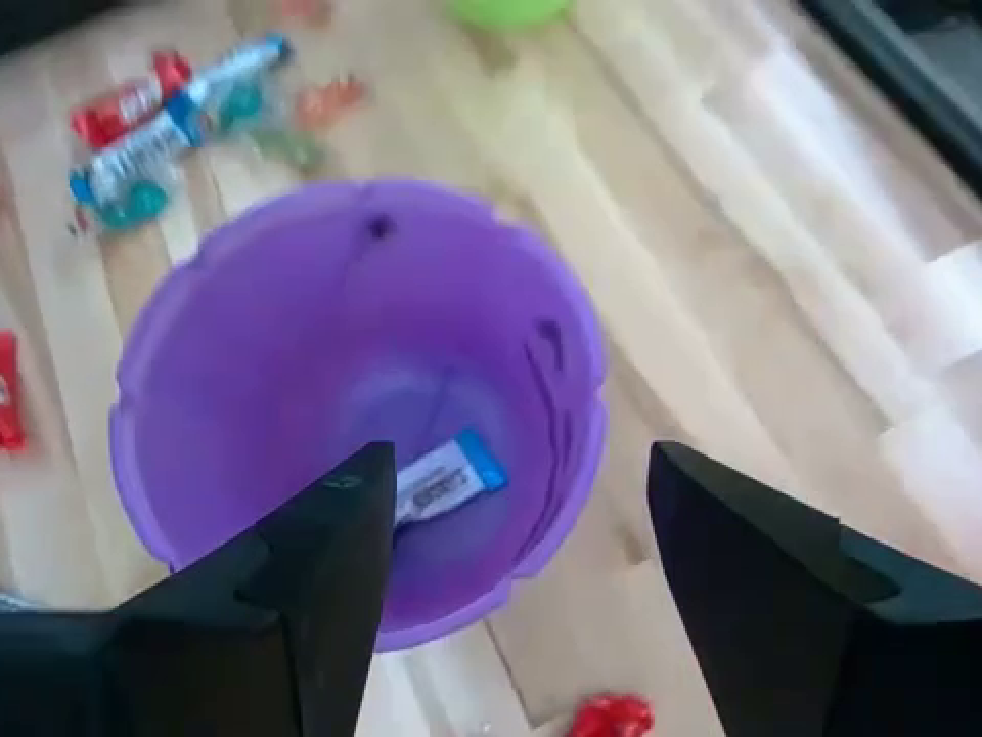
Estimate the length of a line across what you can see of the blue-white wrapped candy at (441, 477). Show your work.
True size ≈ 3.2 cm
Edges: (429, 451), (456, 509)
Size in the image = √((456 - 429)² + (509 - 451)²) = 64 px
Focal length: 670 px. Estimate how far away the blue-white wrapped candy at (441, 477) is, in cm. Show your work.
Depth = focal length × true size / size in the image = 670 × 3.2 / 64 = 33.5 cm
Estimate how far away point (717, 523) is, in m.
0.08
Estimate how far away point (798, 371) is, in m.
0.36
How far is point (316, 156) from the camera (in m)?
0.44
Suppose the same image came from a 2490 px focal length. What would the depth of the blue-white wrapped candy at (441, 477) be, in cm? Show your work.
Depth = focal length × true size / size in the image = 2490 × 3.2 / 64 = 124.5 cm
